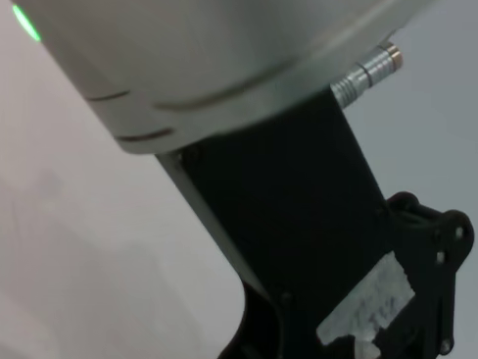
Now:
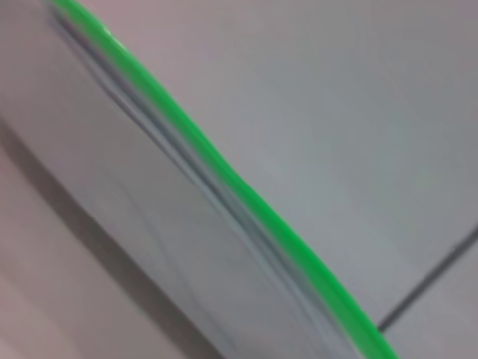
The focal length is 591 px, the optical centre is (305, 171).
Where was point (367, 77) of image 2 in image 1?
out of view
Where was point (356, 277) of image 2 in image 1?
out of view
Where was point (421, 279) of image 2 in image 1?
out of view
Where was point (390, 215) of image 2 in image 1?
out of view
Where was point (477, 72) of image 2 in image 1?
out of view
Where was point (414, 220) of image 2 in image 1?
out of view
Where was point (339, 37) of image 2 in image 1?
out of view
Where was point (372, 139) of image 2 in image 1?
out of view
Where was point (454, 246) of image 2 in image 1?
out of view
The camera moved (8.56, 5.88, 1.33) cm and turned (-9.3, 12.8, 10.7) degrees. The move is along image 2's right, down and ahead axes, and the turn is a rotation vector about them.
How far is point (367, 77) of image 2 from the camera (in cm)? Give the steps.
Same point in image 1: out of view, so can't triangulate
Depth by eye ~ 35.7 cm
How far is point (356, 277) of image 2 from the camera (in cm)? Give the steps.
Same point in image 1: out of view, so can't triangulate
Depth by eye ~ 37.5 cm
